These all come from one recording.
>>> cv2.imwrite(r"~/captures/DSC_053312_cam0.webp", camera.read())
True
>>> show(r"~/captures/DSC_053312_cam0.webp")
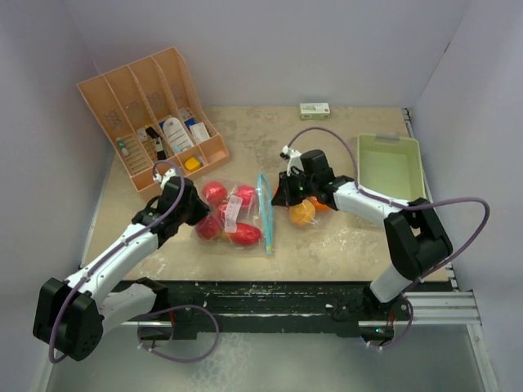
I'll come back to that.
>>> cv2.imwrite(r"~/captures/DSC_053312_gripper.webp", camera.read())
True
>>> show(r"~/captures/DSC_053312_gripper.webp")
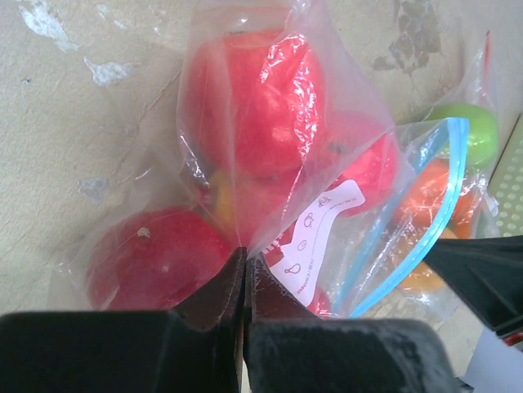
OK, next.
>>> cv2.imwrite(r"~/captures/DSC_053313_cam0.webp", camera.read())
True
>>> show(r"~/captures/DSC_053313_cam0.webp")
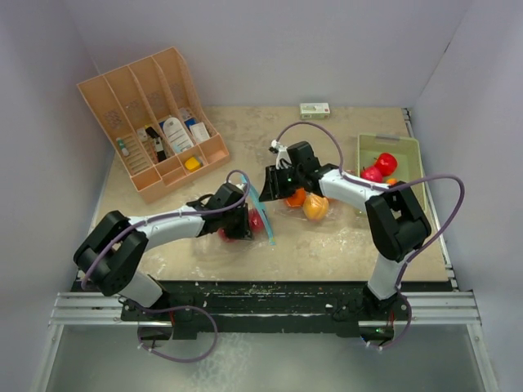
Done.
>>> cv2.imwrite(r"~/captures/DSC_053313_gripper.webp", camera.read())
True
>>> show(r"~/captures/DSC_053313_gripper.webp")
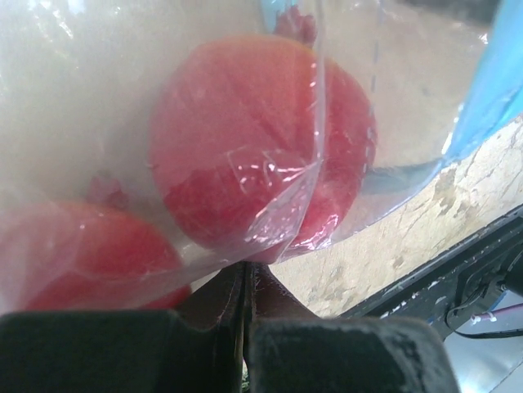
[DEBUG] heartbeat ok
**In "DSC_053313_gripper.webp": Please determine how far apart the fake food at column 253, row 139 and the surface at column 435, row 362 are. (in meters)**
Approximately 0.084 m

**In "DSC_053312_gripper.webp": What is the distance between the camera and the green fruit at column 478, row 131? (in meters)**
Approximately 0.304 m

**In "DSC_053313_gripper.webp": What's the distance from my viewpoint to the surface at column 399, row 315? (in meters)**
Approximately 0.311 m

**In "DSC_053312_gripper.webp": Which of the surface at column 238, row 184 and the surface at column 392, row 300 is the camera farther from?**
The surface at column 392, row 300

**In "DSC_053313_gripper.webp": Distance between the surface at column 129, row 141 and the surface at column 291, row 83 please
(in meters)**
Approximately 0.066 m

